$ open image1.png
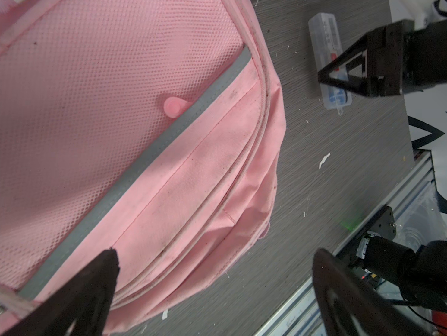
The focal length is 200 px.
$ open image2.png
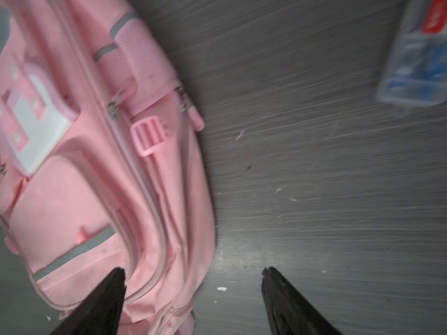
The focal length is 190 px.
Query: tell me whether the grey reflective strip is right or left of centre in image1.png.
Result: left
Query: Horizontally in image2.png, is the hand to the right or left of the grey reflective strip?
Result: right
